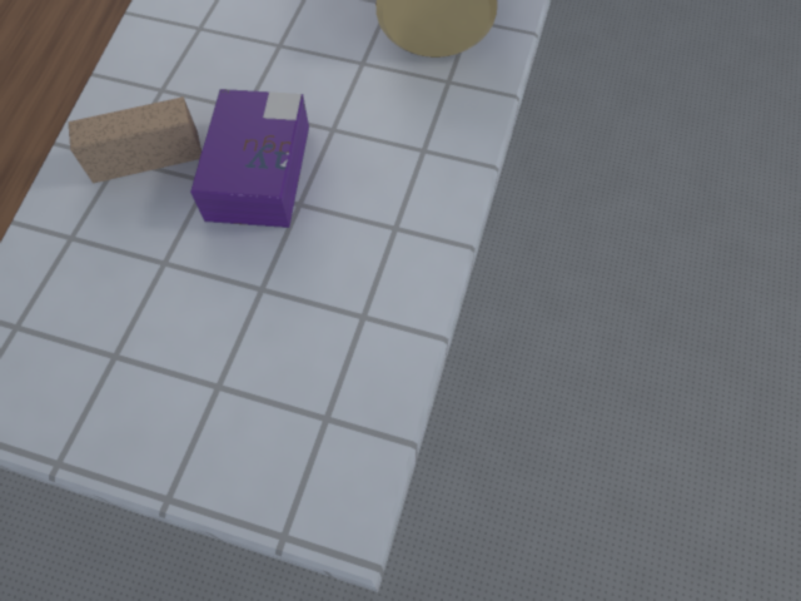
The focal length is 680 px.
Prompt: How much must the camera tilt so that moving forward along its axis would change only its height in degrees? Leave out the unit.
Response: 27

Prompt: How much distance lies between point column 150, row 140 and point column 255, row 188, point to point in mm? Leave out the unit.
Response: 67

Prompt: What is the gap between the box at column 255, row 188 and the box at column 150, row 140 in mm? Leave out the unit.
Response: 10

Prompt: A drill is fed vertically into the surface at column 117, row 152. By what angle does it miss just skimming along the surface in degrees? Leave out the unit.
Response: 0

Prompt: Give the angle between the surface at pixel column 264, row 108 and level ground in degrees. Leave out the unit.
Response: 0

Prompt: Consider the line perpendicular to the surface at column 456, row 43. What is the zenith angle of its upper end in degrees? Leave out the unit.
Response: 90

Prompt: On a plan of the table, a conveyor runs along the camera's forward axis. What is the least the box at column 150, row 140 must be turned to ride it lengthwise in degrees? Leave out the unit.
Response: 75

